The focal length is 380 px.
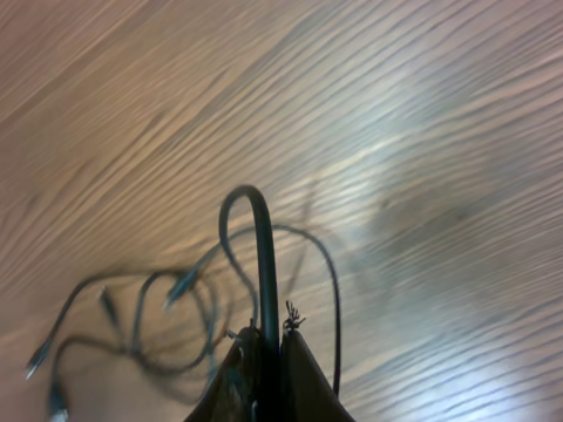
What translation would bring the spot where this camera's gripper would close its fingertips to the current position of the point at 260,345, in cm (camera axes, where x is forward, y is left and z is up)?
(-1.4, 0.4, 0.6)

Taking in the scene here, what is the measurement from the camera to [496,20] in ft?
0.899

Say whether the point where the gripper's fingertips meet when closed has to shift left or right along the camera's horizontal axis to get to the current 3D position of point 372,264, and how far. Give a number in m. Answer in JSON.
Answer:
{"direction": "right", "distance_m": 0.077}

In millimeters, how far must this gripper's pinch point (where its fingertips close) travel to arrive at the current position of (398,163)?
241

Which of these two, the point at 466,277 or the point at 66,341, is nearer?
the point at 466,277

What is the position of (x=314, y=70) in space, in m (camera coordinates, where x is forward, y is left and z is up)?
(0.315, -0.028, 0.116)

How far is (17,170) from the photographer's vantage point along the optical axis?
418mm

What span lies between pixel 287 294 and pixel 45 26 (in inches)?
14.46

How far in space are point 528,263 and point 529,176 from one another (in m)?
0.065

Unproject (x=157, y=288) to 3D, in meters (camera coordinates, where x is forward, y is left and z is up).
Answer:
(0.383, 0.125, -0.079)

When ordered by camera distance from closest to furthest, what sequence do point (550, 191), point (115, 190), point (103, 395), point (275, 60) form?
point (550, 191) < point (275, 60) < point (115, 190) < point (103, 395)

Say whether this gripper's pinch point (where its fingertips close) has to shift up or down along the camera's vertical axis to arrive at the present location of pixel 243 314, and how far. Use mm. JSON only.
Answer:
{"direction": "down", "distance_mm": 63}

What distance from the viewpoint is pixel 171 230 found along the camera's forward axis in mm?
371

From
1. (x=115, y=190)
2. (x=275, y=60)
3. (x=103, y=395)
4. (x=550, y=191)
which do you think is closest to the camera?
(x=550, y=191)

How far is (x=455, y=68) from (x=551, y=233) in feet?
0.466

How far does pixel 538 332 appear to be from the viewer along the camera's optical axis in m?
0.290

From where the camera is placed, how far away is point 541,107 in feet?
0.894

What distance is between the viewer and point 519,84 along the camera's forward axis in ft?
0.902

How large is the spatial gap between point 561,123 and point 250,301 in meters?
0.284

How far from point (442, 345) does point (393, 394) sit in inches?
2.44

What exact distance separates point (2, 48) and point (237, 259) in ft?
1.134

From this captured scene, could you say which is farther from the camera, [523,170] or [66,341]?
[66,341]

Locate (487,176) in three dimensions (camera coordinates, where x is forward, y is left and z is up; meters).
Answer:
(0.288, -0.156, 0.026)

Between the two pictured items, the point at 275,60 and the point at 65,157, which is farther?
the point at 65,157

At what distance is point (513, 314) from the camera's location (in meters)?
0.294

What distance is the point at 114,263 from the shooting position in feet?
1.293

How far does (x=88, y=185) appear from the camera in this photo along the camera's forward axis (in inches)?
15.45
